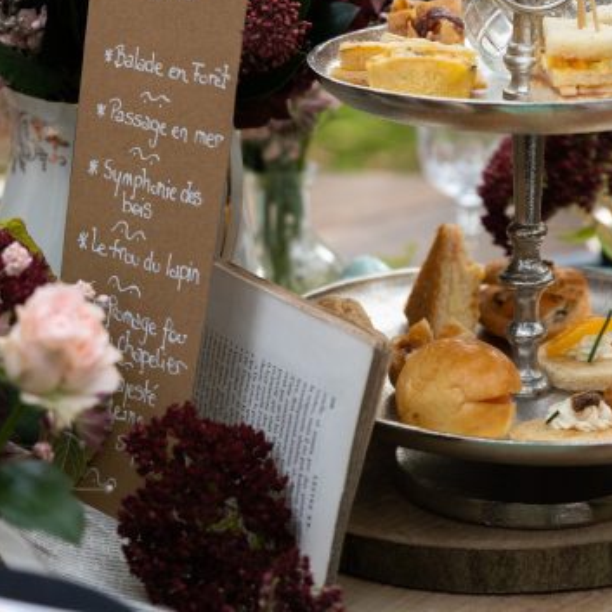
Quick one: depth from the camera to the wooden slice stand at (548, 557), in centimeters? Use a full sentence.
Relative to the camera, the wooden slice stand at (548, 557) sits at a depth of 108.4 cm.
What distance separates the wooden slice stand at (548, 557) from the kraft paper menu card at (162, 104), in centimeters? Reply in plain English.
Straight-line distance, the wooden slice stand at (548, 557) to the kraft paper menu card at (162, 104): 26.6 cm.
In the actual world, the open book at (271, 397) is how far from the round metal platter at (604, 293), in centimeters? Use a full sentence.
The real-world distance between the open book at (271, 397) and the round metal platter at (604, 293) is approximately 28.1 cm.
